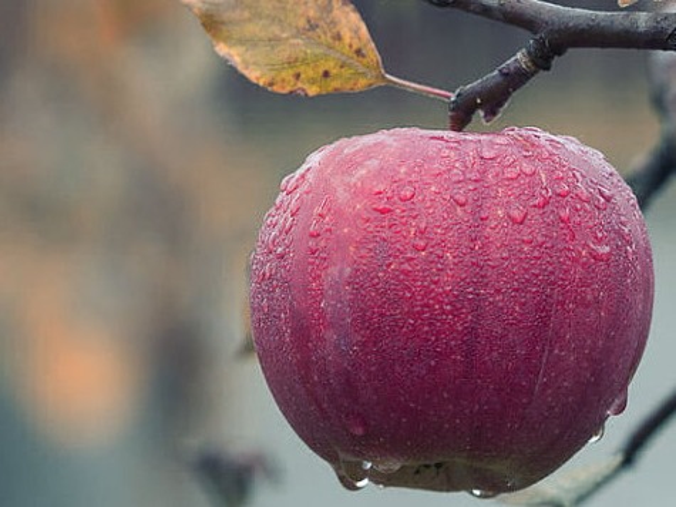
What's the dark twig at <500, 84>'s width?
Approximately 0.6 centimeters
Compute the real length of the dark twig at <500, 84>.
Approximately 2.4 centimeters
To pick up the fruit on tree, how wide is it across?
Approximately 7.8 centimeters
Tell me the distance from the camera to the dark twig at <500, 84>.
Approximately 47.7 centimeters
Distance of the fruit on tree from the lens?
Approximately 46.8 centimeters
